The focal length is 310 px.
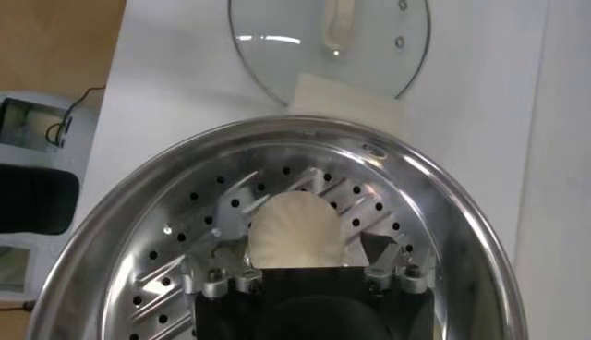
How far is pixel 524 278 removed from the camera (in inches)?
17.24

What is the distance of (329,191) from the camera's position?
27.0cm

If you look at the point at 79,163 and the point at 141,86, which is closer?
the point at 141,86

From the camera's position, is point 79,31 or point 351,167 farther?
point 79,31

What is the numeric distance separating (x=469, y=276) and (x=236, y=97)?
1.063ft

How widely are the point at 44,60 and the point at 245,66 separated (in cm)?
105.5

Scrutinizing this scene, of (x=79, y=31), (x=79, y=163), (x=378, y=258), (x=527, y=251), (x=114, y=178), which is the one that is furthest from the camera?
(x=79, y=31)

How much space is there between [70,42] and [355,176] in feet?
4.091

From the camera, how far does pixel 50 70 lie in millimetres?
1039

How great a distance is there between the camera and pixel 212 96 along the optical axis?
395 millimetres

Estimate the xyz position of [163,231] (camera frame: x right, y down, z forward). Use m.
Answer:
(-0.112, 0.047, 0.255)

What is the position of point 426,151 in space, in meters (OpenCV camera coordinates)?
(0.184, -0.035, 0.434)

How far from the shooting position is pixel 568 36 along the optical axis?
0.471 metres

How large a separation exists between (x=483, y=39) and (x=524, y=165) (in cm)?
20.2

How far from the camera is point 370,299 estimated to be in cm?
14.6

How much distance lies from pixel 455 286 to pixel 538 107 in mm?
390

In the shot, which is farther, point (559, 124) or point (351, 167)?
point (559, 124)

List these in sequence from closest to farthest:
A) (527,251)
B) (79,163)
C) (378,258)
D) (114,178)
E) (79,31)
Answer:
1. (378,258)
2. (114,178)
3. (527,251)
4. (79,163)
5. (79,31)

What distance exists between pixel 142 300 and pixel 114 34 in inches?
45.79

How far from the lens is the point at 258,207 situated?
26.4cm

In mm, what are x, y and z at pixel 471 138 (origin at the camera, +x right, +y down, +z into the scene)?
(257, -55, 446)

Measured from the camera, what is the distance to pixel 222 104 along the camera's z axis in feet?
1.299

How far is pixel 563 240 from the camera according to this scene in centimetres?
44.6
